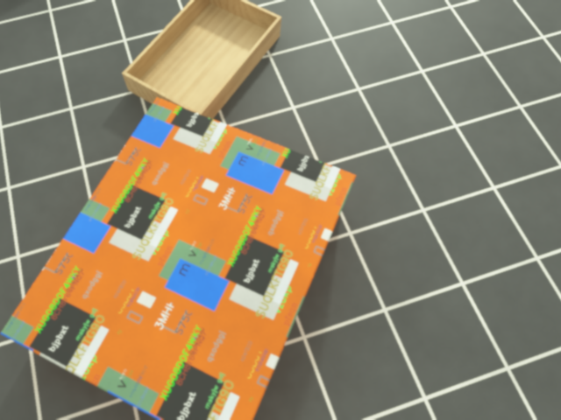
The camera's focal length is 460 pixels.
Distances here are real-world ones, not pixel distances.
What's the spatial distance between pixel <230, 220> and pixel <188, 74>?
16.7 centimeters.
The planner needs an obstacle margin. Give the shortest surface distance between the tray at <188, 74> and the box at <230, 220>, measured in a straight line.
1.5 centimeters.
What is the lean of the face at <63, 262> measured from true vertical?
90 deg.
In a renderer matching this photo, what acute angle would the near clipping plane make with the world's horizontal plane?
24 deg.
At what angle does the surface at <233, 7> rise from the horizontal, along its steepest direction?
90 deg.
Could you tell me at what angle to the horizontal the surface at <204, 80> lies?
0 deg.
